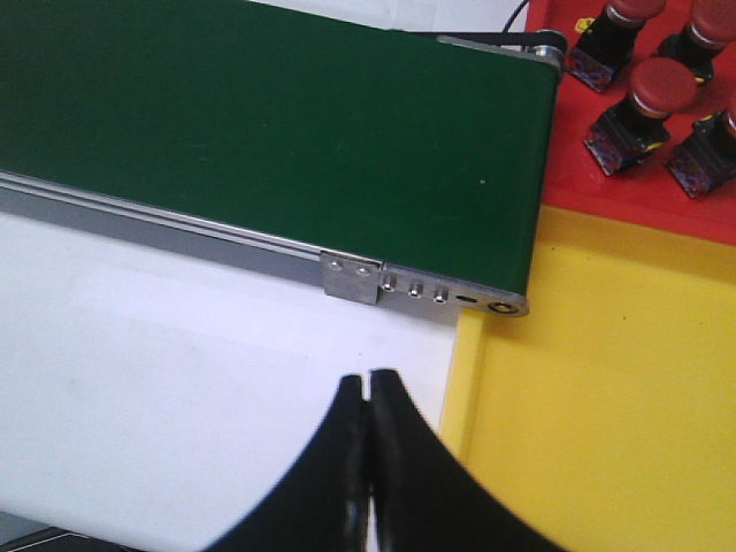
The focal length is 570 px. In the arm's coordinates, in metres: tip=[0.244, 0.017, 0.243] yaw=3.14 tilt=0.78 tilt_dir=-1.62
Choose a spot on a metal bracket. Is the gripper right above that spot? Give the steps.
Metal bracket: at (349, 276)
Where the gripper would land: (360, 482)
Offset right in the image ~ -0.006 m
Offset up in the image ~ 0.105 m
Image right, in the arm's axes = (cos(yaw), sin(yaw)) = (cos(3.14), sin(3.14)) = (-1.000, 0.002)
Image up, in the arm's axes = (-sin(yaw), cos(yaw)) = (-0.002, -1.000)
Move = offset right * image right + offset up * image up = -0.006 * (-1.000, 0.002) + 0.105 * (-0.002, -1.000) = (0.006, -0.105) m
New position = tip + move = (0.244, 0.017) + (0.006, -0.105) = (0.250, -0.088) m
Length of the move = sqrt(0.006**2 + (-0.105)**2) = 0.105 m
Lined up (within 0.02 m)? 0.105 >= 0.02, so no
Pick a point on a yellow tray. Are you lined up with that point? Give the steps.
Yellow tray: at (591, 405)
Where the gripper would land: (360, 482)
Offset right in the image ~ 0.138 m
Offset up in the image ~ 0.041 m
Image right, in the arm's axes = (cos(yaw), sin(yaw)) = (cos(3.14), sin(3.14)) = (-1.000, 0.002)
Image up, in the arm's axes = (-sin(yaw), cos(yaw)) = (-0.002, -1.000)
Move = offset right * image right + offset up * image up = 0.138 * (-1.000, 0.002) + 0.041 * (-0.002, -1.000) = (-0.138, -0.041) m
New position = tip + move = (0.244, 0.017) + (-0.138, -0.041) = (0.106, -0.024) m
Length of the move = sqrt((-0.138)**2 + (-0.041)**2) = 0.144 m
Lined up (within 0.02 m)? 0.144 >= 0.02, so no
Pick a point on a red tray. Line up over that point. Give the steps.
Red tray: at (645, 196)
Where the gripper would land: (360, 482)
Offset right in the image ~ 0.198 m
Offset up in the image ~ 0.179 m
Image right, in the arm's axes = (cos(yaw), sin(yaw)) = (cos(3.14), sin(3.14)) = (-1.000, 0.002)
Image up, in the arm's axes = (-sin(yaw), cos(yaw)) = (-0.002, -1.000)
Move = offset right * image right + offset up * image up = 0.198 * (-1.000, 0.002) + 0.179 * (-0.002, -1.000) = (-0.198, -0.179) m
New position = tip + move = (0.244, 0.017) + (-0.198, -0.179) = (0.046, -0.162) m
Length of the move = sqrt((-0.198)**2 + (-0.179)**2) = 0.267 m
Lined up to begin with (within 0.02 m)? 0.267 >= 0.02, so no
